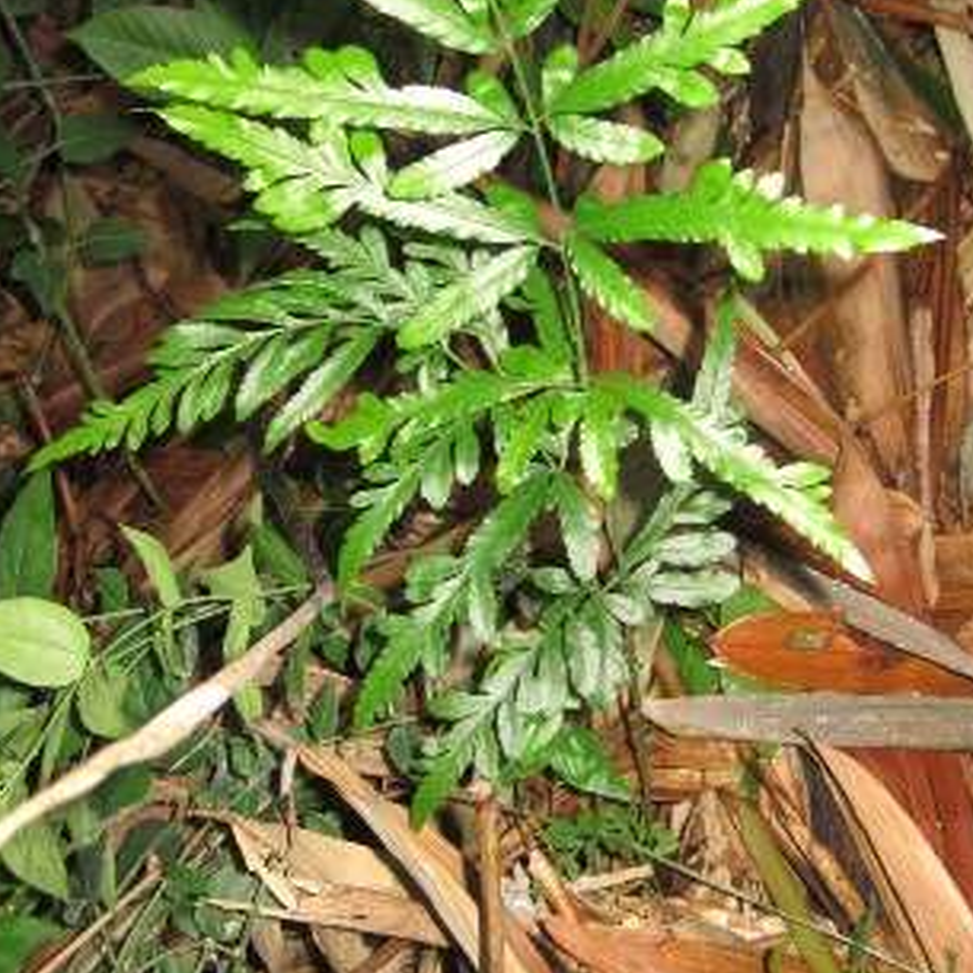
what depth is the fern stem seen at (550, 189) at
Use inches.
Close to 27.6 in.
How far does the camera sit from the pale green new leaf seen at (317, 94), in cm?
The camera is 64.8 cm from the pale green new leaf seen at (317, 94).
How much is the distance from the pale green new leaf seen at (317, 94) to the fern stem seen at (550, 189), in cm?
That's roughly 9.2 cm.
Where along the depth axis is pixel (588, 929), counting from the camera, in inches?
36.6 in or so.
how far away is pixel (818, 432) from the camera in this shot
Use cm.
Roughly 103.4 cm from the viewpoint.
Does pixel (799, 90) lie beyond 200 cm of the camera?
no
